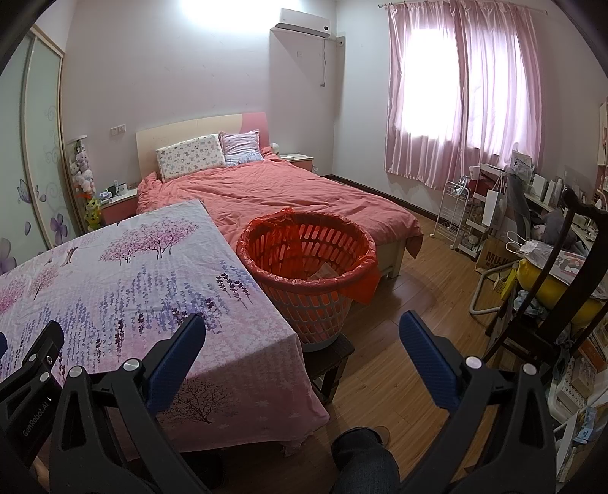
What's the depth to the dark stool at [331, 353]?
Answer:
0.50 metres
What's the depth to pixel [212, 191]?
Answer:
1.47 metres
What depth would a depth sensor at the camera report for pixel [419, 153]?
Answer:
2.08 metres
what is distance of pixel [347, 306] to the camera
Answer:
0.45 metres
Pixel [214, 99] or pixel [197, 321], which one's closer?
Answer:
pixel [197, 321]
